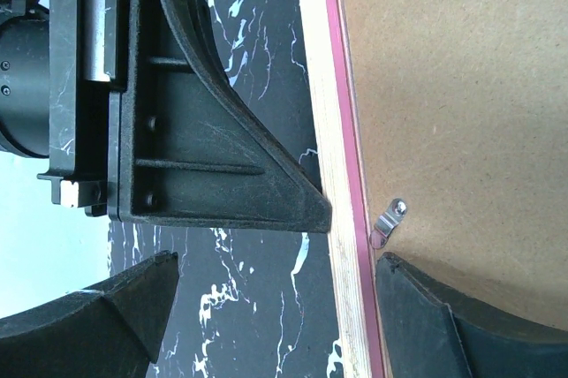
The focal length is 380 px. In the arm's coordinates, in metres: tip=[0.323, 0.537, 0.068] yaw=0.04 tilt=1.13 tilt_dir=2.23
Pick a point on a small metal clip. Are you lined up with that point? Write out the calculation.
Small metal clip: at (390, 218)
Where the gripper would land if lowered vertically: (337, 252)
Gap right in the picture ≈ 0.028 m
Gap up in the picture ≈ 0.016 m
Picture right, in the arm's axes = (cos(yaw), sin(yaw)) = (cos(0.04), sin(0.04)) = (0.999, 0.040)
Picture up, in the arm's axes = (-sin(yaw), cos(yaw)) = (-0.040, 0.999)
Move = gap right · picture right + gap up · picture up = 0.028 · (0.999, 0.040) + 0.016 · (-0.040, 0.999) = (0.027, 0.017) m
Goal = tip + move = (0.323, 0.537) + (0.027, 0.017) = (0.350, 0.554) m
Length of the move = √(0.027² + 0.017²) = 0.032 m
Lined up (within 0.02 m)? 0.032 ≥ 0.02, so no
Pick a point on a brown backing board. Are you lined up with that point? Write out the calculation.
Brown backing board: at (512, 88)
Where the gripper would land if lowered vertically: (337, 252)
Gap right in the picture ≈ 0.071 m
Gap up in the picture ≈ 0.057 m
Picture right, in the arm's axes = (cos(yaw), sin(yaw)) = (cos(0.04), sin(0.04)) = (0.999, 0.040)
Picture up, in the arm's axes = (-sin(yaw), cos(yaw)) = (-0.040, 0.999)
Move = gap right · picture right + gap up · picture up = 0.071 · (0.999, 0.040) + 0.057 · (-0.040, 0.999) = (0.069, 0.060) m
Goal = tip + move = (0.323, 0.537) + (0.069, 0.060) = (0.392, 0.597) m
Length of the move = √(0.069² + 0.060²) = 0.091 m
Lined up (within 0.02 m)? 0.091 ≥ 0.02, so no
